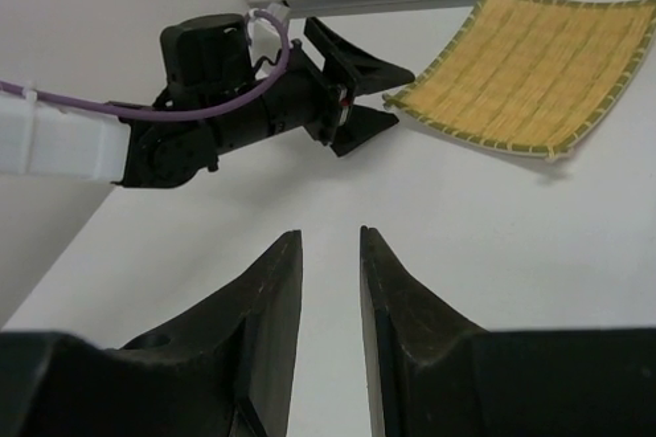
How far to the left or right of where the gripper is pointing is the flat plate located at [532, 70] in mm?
195 millimetres to the right.

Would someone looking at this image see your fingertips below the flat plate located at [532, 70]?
Yes.

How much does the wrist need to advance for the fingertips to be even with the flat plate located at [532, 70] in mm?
342 millimetres.

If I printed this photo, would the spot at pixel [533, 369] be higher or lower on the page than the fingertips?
Lower.

